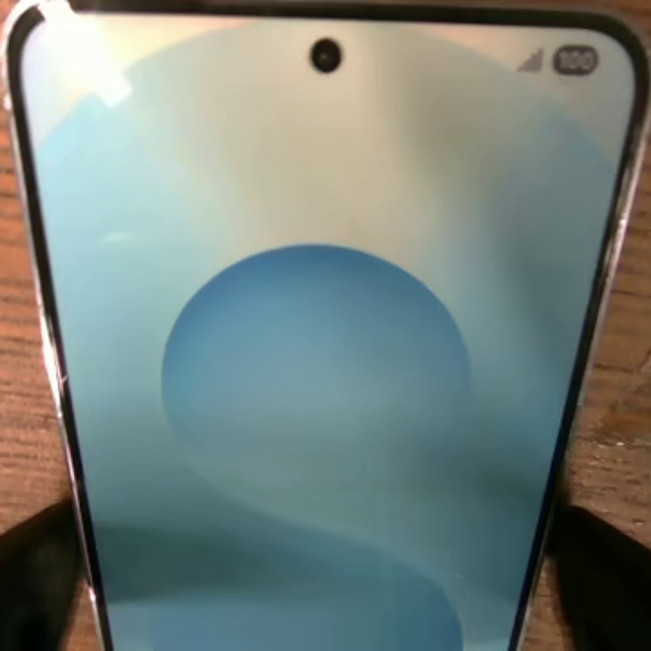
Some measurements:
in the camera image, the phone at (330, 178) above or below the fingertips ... Above.
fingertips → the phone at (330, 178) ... 2.3 inches.
